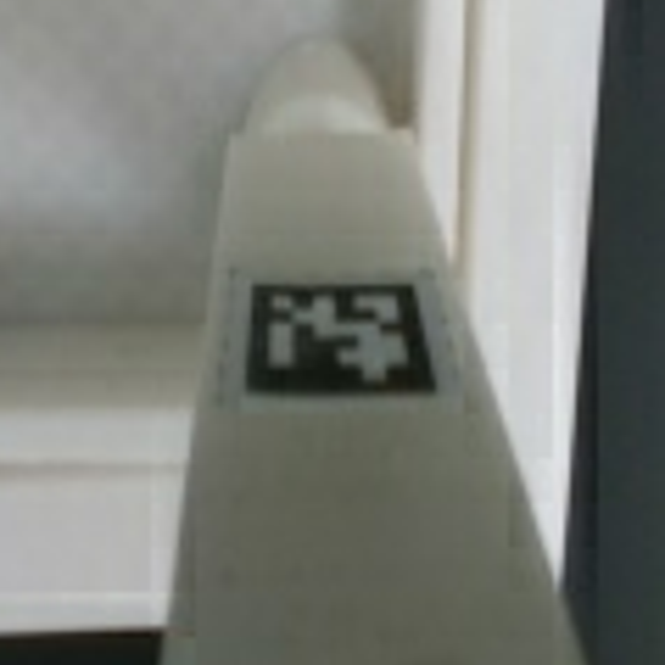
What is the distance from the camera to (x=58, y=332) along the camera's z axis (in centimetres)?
19.4

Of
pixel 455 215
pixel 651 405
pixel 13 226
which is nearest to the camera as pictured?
pixel 455 215

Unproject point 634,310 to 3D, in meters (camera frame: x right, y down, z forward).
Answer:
(0.068, -0.003, 0.205)

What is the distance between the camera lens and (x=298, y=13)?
0.181m

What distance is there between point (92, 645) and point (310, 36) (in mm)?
104

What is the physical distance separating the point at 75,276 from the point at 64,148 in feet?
0.054

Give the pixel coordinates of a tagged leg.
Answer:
[360,572]

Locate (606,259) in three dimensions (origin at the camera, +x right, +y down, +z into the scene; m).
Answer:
(0.061, -0.009, 0.202)

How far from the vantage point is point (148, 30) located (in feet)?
0.590

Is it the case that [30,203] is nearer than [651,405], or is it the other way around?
[30,203]

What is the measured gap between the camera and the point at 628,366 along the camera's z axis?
208mm

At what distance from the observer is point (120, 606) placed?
0.181 meters

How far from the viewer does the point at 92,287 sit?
19.3 cm

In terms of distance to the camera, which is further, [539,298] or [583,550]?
[583,550]

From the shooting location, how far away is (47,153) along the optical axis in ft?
0.605

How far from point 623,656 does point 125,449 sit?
13.0 cm

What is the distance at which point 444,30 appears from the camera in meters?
0.160

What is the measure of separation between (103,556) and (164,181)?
0.046 m
